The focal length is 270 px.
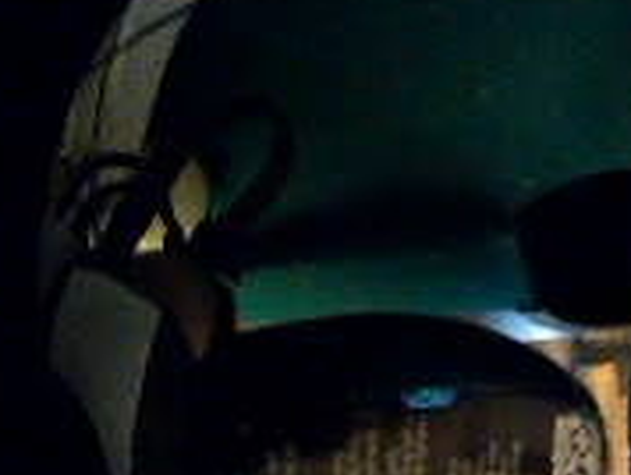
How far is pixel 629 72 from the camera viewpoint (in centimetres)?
3.4

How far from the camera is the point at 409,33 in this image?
6.5 centimetres

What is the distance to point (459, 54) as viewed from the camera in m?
0.06

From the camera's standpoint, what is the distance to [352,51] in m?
0.08

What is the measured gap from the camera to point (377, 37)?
7.0cm

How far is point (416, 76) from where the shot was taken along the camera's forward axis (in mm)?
75
